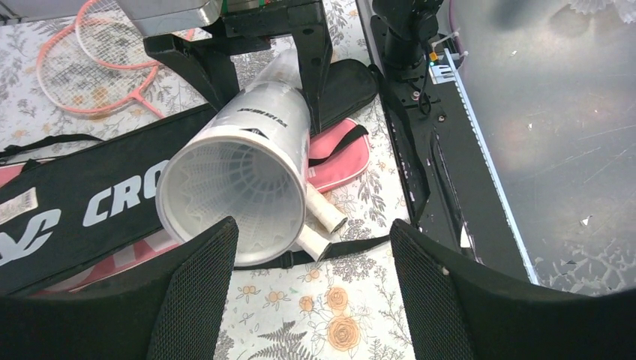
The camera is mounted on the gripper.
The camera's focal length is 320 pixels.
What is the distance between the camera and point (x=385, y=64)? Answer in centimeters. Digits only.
52.9
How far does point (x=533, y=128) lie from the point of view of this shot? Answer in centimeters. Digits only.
48.1
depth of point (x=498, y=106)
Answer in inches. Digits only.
19.6
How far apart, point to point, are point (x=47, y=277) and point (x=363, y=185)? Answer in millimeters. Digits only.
399
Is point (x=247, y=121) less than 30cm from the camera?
Yes
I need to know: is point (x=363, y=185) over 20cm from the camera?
Yes
